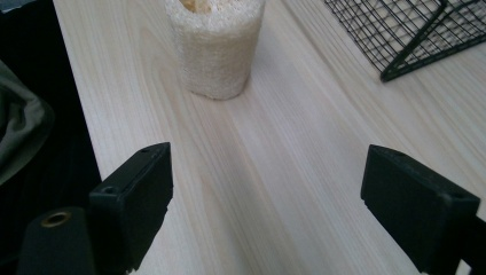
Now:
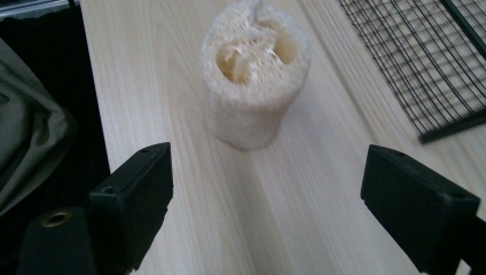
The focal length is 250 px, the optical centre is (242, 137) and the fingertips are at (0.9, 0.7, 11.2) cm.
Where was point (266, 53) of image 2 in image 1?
out of view
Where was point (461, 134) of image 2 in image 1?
[418, 72]
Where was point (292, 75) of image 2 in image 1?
[249, 5]
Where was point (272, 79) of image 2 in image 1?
[230, 9]
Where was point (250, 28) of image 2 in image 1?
out of view
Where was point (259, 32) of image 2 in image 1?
out of view
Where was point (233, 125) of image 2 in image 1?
[202, 67]
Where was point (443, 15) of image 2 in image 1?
out of view
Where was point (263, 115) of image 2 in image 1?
[226, 47]
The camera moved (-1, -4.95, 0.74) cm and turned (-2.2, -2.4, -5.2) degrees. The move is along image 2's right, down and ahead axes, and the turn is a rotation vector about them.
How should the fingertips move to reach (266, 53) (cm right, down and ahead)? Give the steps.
In image 1: out of view, so can't triangulate
Depth ≈ 14.0 cm
Right of the camera = (x − centre x) × depth / focal length = (266 − 242) × 14.0 / 250 = 1.3 cm
Down from the camera = (y − centre y) × depth / focal length = (53 − 137) × 14.0 / 250 = -4.7 cm
From the fingertips = (right, down, depth) − fingertips = (1.3, -4.7, 14.0) − (0.9, 0.7, 11.2) = (0.4, -5.4, 2.8) cm
Is that point where the fingertips would close? no
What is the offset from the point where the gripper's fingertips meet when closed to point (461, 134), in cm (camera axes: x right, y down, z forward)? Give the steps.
In image 1: (418, 72)
Lens distortion: small
Without the rotation = (418, 72) rotated by (2.2, 2.4, 5.2) degrees = (442, 77)
Disparity in y = 77 − 134 = -57 px
Pixels from centre = 77 − 137 = -60 px
Depth = (focal length × move down − pixels from centre × move ahead) / disparity = (250 × (-4.95) − (-60) × 0.74) / (-57) = (-1237.5 − (-44.4)) / (-57) = -1193.1 / (-57) = 20.9 cm
Right of the camera ≈ 18.5 cm
Down from the camera ≈ -0.2 cm
From the fingertips = (right, down, depth) − fingertips = (18.5, -0.2, 20.9) − (0.9, 0.7, 11.2) = (17.6, -0.9, 9.7) cm
Is that point where the fingertips would close? no
